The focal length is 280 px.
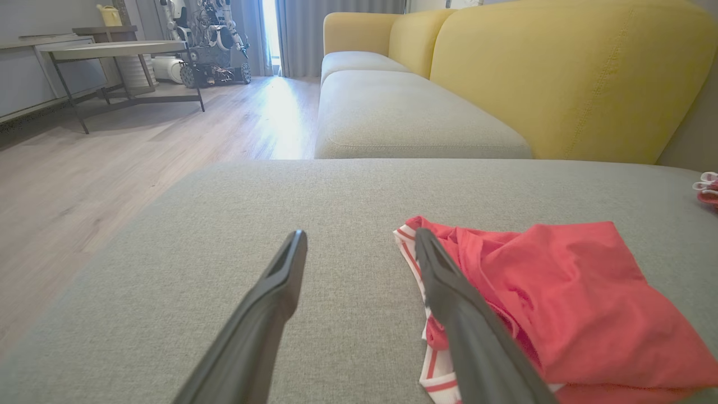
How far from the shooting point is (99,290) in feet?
0.81

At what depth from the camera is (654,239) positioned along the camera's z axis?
0.988 ft

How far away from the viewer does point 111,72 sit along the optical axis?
2.13 meters

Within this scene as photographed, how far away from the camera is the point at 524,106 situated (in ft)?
2.57

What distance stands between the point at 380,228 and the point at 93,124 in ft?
7.79

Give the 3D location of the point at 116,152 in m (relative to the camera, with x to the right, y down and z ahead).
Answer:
(-1.263, -0.319, 1.386)

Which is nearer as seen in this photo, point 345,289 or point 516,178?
point 345,289

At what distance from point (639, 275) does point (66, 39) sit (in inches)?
121.70

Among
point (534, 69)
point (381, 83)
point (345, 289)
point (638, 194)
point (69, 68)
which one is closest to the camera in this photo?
point (345, 289)

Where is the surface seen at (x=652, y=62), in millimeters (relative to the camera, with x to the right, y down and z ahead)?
(624, -322, 540)

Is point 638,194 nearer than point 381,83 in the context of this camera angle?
Yes

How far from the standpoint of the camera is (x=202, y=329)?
0.696 ft

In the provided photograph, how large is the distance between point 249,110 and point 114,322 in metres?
2.18

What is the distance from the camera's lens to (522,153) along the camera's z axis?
2.350 feet

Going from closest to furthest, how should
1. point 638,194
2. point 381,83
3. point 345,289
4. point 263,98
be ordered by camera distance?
point 345,289 → point 638,194 → point 381,83 → point 263,98

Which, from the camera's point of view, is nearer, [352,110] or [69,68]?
[352,110]

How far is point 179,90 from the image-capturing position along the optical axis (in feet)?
8.74

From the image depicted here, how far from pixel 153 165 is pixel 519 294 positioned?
1.56 meters

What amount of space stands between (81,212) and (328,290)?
122.0 centimetres

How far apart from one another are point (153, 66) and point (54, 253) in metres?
2.93

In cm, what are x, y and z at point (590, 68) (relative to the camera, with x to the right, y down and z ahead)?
(51.7, -32.5, 58.5)

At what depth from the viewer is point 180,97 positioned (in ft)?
6.73

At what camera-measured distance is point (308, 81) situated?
127.29 inches
